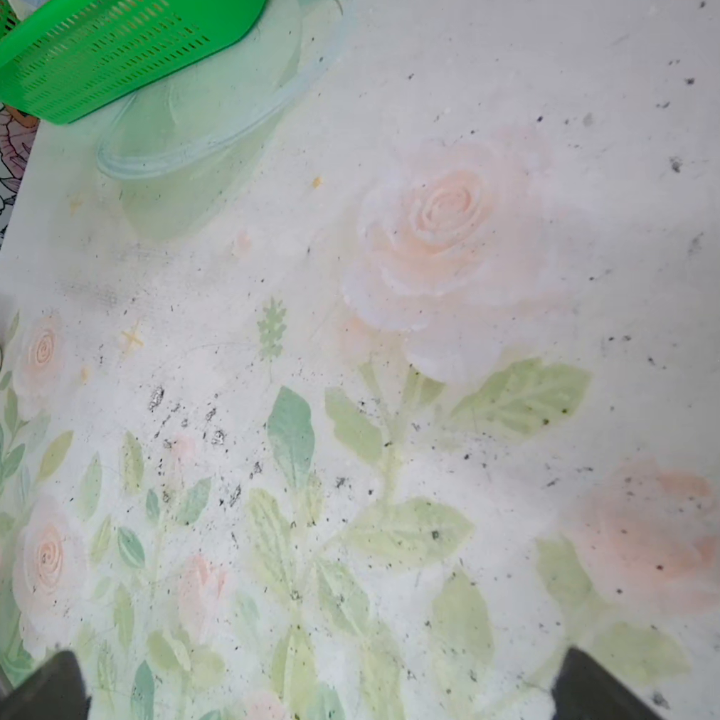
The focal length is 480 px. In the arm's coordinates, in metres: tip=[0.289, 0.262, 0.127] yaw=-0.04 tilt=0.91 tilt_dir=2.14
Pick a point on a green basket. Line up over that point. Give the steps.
Green basket: pixel (149, 13)
Spot straight below the gripper: (489, 602)
Error right in the picture ≈ -0.170 m
Error up in the picture ≈ 0.333 m
Picture right, in the arm's axes = (cos(yaw), sin(yaw)) = (cos(-0.04), sin(-0.04)) = (0.999, -0.040)
Picture up, in the arm's axes = (-sin(yaw), cos(yaw)) = (0.040, 0.999)
Move = error right × picture right + error up × picture up = -0.170 × (0.999, -0.040) + 0.333 × (0.040, 0.999) = (-0.157, 0.339) m
Goal = tip + move = (0.289, 0.262) + (-0.157, 0.339) = (0.132, 0.601) m
Length of the move = √((-0.157)² + 0.339²) = 0.374 m
Lined up to begin with (within 0.02 m)? 0.374 ≥ 0.02, so no
